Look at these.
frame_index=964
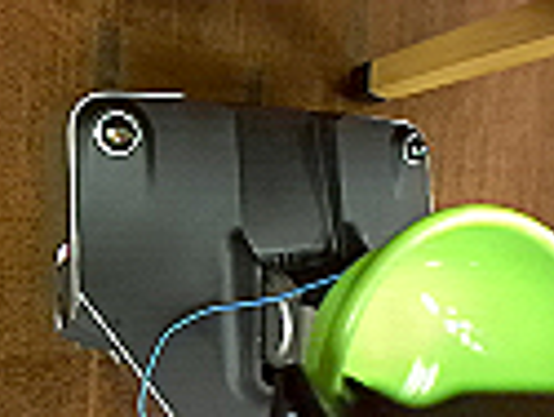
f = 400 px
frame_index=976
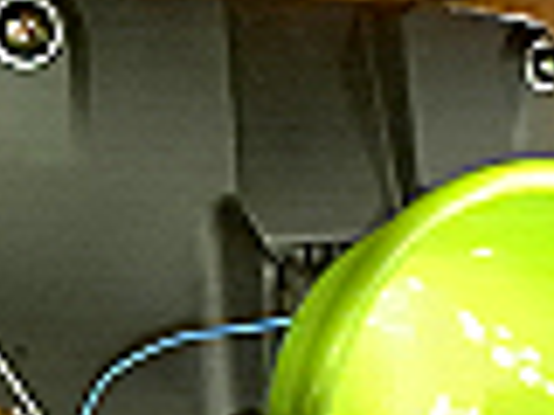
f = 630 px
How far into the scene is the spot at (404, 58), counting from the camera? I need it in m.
Approximately 0.62 meters
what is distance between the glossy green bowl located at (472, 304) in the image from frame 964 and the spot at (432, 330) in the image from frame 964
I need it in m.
Approximately 0.02 meters
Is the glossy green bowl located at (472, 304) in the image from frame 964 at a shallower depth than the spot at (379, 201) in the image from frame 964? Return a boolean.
True
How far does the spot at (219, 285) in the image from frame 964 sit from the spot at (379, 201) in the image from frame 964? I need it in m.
Approximately 0.33 meters
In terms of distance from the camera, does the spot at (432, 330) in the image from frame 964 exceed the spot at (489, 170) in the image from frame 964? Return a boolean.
False
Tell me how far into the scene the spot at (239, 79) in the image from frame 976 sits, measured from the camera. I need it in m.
Approximately 0.57 meters
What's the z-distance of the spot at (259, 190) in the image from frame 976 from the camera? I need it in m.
Approximately 0.56 meters
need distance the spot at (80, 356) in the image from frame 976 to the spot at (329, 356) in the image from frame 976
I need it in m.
Approximately 0.33 meters
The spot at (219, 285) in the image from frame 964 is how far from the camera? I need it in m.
Approximately 0.55 meters
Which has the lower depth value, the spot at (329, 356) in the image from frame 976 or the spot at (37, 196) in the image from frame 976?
The spot at (329, 356) in the image from frame 976
